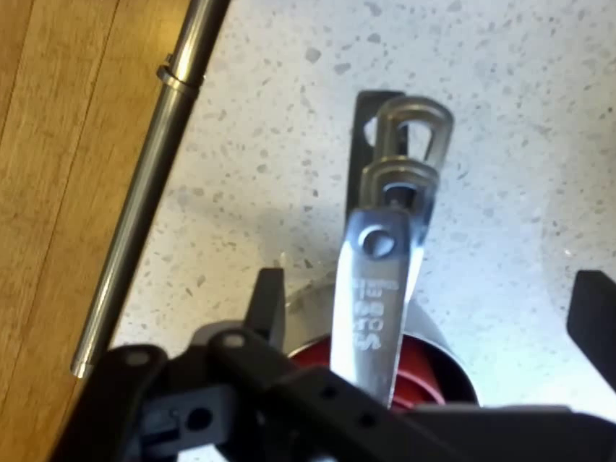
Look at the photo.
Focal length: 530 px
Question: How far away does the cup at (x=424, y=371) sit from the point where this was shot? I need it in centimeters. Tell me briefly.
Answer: The cup at (x=424, y=371) is at a depth of 16.1 cm.

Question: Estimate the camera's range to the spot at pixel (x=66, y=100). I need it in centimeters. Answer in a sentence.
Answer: Looking through the camera, the spot at pixel (x=66, y=100) is about 108.3 cm away.

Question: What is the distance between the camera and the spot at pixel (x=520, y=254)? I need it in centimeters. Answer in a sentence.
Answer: In camera coordinates, the spot at pixel (x=520, y=254) has a depth of 20.4 cm.

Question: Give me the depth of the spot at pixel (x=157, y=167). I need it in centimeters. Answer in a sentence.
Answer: The camera depth at the spot at pixel (x=157, y=167) is 25.8 cm.

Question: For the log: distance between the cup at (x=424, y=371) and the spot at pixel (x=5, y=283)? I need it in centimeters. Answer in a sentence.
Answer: Between the cup at (x=424, y=371) and the spot at pixel (x=5, y=283), the distance is 127.2 cm.

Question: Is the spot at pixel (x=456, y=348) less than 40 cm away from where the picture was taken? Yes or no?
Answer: Yes

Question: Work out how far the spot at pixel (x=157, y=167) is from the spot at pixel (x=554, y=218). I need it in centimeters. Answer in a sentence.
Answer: The vector from the spot at pixel (x=157, y=167) to the spot at pixel (x=554, y=218) has a length of 17.8 cm.

